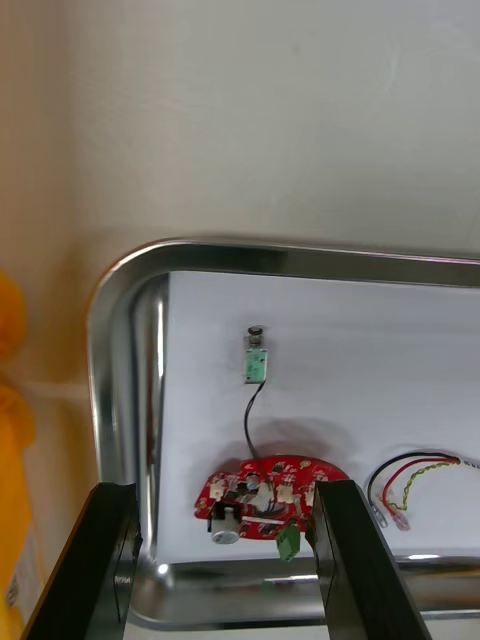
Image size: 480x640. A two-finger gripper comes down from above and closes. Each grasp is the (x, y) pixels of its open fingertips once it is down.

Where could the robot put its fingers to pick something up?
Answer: [[220, 350], [285, 350]]

